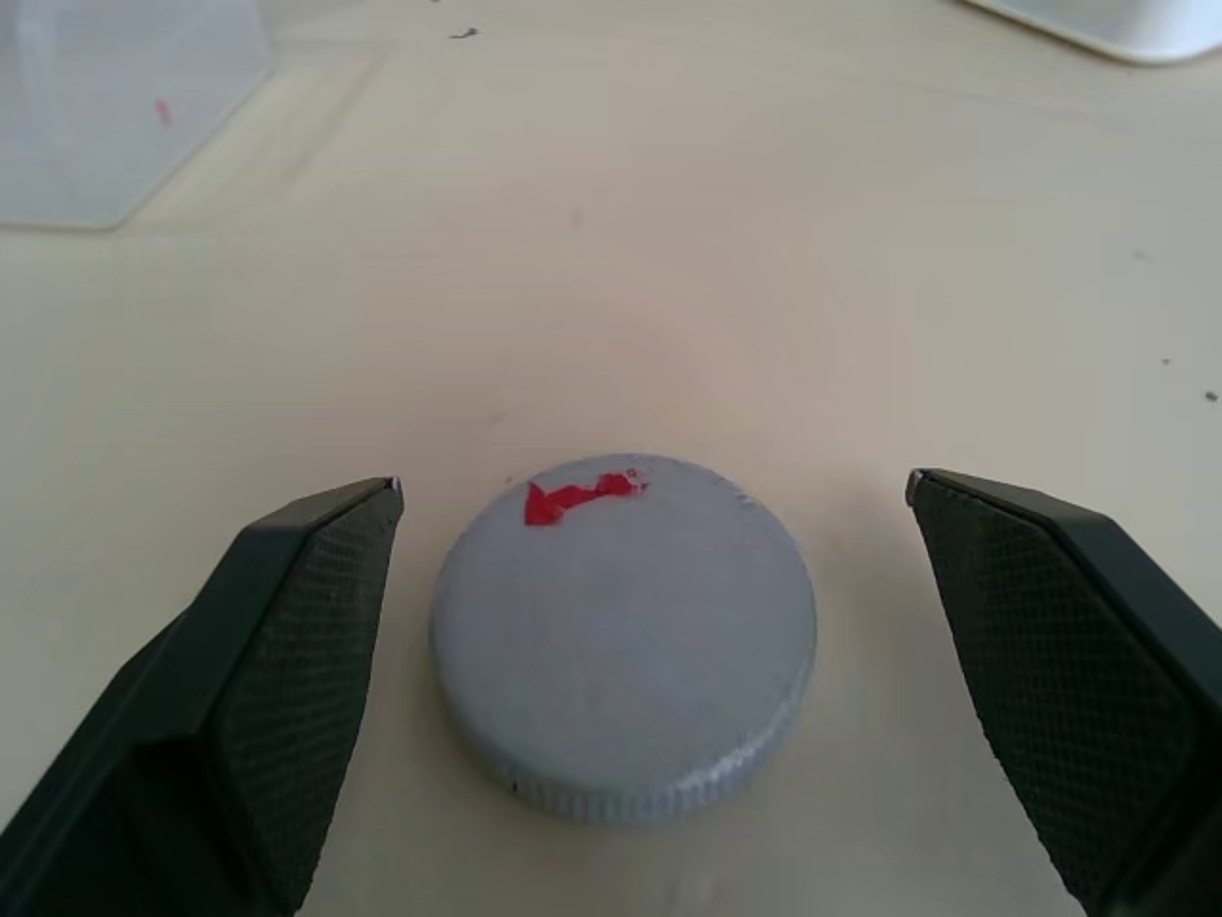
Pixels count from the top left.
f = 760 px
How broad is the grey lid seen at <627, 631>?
My estimate is 4.6 cm.
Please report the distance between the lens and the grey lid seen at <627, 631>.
Maybe 8.9 cm.
